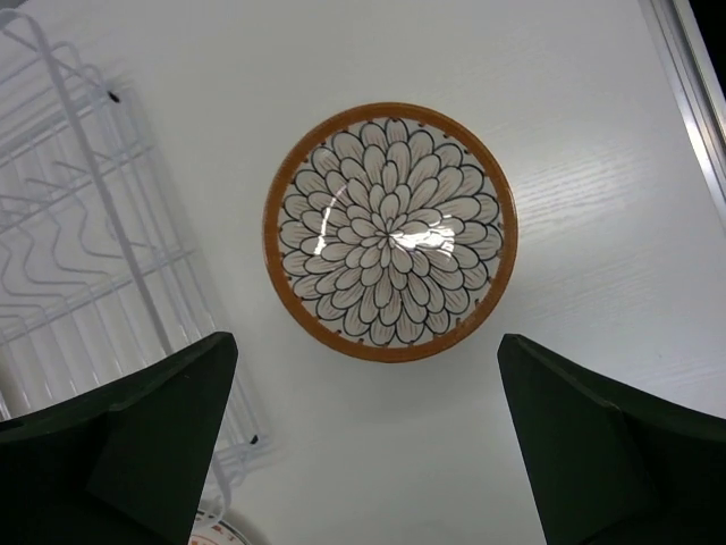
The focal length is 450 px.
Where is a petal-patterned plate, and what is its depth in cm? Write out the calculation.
Pixel: (391, 216)
Edge pixels: (390, 103), (390, 361)
Apparent size = 361 - 103 = 258 px
Physical size ≈ 20.5 cm
Depth = focal length * physical size / apparent size = 450 * 20.5 / 258 = 35.8 cm
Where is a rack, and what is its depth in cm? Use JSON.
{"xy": [104, 292], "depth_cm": 45.9}
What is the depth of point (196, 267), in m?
0.433
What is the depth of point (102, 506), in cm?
7.6
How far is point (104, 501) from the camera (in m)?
0.077
